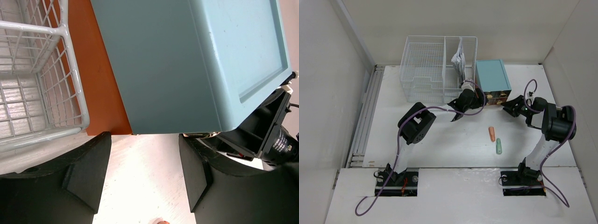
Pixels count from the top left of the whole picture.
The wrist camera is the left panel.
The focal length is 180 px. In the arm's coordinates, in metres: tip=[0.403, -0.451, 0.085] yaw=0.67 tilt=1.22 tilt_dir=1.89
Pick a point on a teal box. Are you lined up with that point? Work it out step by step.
Teal box: at (187, 60)
Spot straight below the gripper: (102, 138)
Error right in the picture: about -0.036 m, after correcting for the viewing angle (in raw pixels, the point is right of the landing spot)
Error up in the picture: about 0.026 m
Picture right, in the arm's axes = (cos(yaw), sin(yaw)) = (cos(0.67), sin(0.67)) = (0.784, 0.621)
Picture up, in the arm's axes = (-sin(yaw), cos(yaw)) = (-0.621, 0.784)
Move = error right * picture right + error up * picture up = -0.036 * (0.784, 0.621) + 0.026 * (-0.621, 0.784) = (-0.044, -0.002) m
New position = tip + move = (0.403, -0.451) + (-0.044, -0.002) = (0.359, -0.453) m
Length of the move = sqrt((-0.044)^2 + (-0.002)^2) = 0.044 m
Lined up (within 0.02 m)? 0.044 >= 0.02, so no
